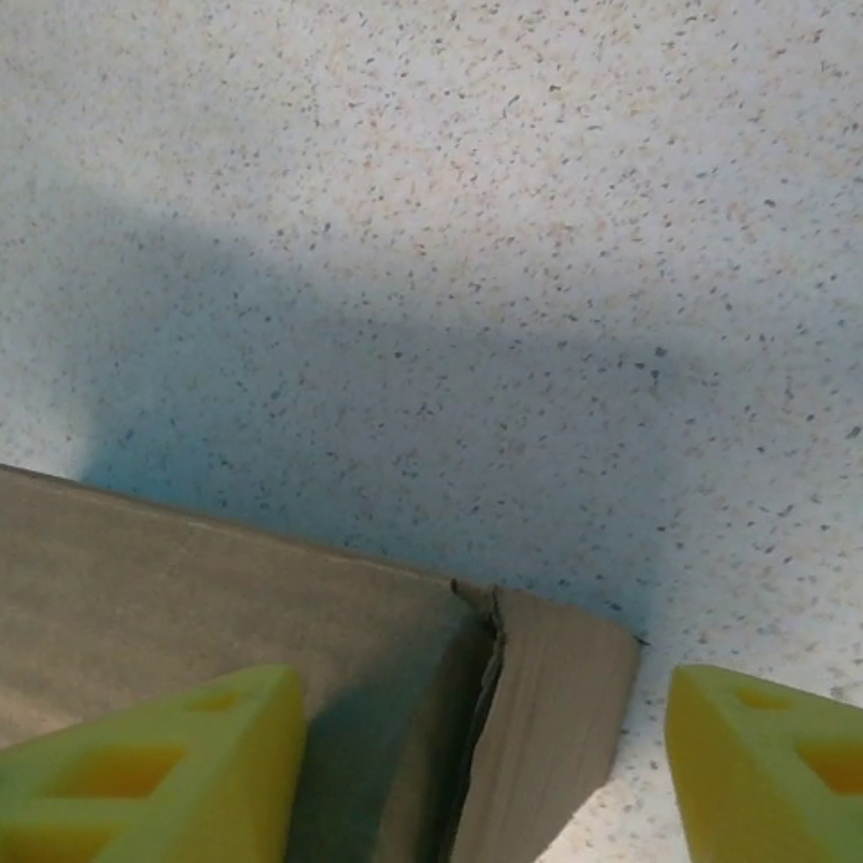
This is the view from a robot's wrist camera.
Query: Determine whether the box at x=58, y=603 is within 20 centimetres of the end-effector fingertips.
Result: yes
